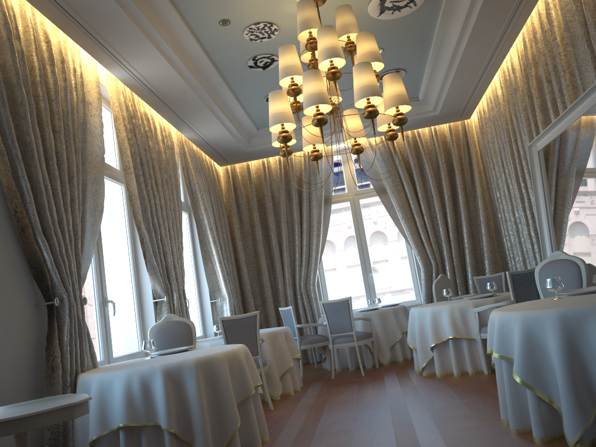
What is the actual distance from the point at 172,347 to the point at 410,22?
15.8 ft

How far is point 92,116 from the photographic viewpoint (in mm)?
5667

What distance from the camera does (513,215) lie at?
854cm

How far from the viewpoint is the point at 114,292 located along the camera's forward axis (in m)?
6.63

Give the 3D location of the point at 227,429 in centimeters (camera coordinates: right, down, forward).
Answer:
(-54, 159, 398)

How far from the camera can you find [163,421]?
3756 mm

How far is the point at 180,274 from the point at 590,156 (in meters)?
5.00

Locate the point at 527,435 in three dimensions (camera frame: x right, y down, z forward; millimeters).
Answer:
(1561, 1442, 3517)

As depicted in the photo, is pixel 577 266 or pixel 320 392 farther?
pixel 320 392

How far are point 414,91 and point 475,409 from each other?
5756 millimetres

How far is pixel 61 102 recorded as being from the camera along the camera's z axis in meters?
4.99

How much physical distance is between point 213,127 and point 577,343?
20.6 feet

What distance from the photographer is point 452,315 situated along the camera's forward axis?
616 centimetres

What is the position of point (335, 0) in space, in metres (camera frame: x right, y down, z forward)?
(0.41, -2.46, 5.69)

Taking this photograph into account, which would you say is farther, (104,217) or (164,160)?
(164,160)

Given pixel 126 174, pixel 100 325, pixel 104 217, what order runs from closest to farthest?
pixel 100 325
pixel 126 174
pixel 104 217

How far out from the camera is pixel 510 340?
3.63 metres

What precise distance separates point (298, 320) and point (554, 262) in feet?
18.7

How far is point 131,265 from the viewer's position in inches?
257

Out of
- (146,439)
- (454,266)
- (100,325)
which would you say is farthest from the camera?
(454,266)

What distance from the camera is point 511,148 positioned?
813cm

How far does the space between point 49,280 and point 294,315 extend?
452cm

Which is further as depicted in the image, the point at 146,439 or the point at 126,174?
the point at 126,174
